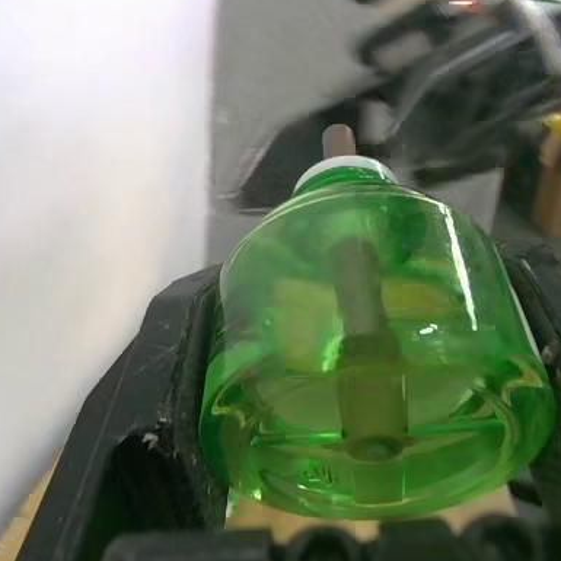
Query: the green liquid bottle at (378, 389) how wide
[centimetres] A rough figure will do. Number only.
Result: 4
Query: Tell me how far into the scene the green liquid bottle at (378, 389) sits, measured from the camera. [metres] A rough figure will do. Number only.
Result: 0.07
